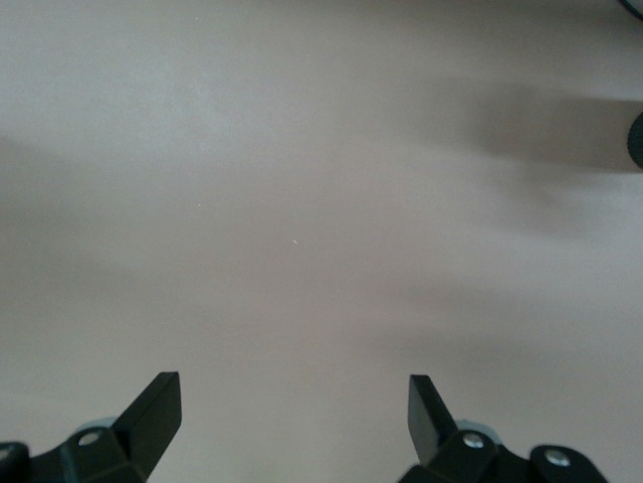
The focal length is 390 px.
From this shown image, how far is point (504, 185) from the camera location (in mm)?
553

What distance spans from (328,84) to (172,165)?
25.2 centimetres

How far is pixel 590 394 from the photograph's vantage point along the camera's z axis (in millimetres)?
596

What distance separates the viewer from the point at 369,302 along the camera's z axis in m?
0.586

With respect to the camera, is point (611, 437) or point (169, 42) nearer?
point (169, 42)

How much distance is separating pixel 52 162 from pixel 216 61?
286 mm

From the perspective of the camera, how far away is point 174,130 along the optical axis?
0.556 meters

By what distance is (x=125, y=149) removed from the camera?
563 millimetres

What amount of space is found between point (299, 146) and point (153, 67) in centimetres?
23.4

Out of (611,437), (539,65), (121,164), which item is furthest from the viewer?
(611,437)

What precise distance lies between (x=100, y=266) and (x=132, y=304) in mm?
75

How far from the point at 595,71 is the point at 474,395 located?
497 mm

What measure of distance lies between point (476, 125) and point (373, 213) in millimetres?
189

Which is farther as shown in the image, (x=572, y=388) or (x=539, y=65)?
(x=572, y=388)

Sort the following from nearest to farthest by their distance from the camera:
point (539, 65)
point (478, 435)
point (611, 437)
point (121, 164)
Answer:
point (478, 435) < point (539, 65) < point (121, 164) < point (611, 437)

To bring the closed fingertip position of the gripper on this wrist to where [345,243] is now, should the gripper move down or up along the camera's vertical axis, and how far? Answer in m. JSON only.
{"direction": "up", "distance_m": 0.060}

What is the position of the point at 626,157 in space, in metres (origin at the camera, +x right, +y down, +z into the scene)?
(0.425, -0.120, 0.541)

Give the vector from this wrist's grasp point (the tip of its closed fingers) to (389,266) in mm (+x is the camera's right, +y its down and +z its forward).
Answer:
(107, -26, 412)

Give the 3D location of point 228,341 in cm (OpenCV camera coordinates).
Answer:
(-14.8, 15.3, 60.3)

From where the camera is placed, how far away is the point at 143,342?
1.997 feet

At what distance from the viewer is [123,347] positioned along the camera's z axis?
611mm

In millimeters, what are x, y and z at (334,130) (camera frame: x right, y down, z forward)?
(14, -159, 549)

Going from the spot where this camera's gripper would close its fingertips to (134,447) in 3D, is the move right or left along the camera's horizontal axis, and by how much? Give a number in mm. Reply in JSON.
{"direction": "left", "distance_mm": 47}

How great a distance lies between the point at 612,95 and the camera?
52.9 cm

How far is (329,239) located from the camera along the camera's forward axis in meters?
0.573

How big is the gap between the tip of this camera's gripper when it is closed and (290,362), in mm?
461

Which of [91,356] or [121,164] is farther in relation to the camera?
[91,356]
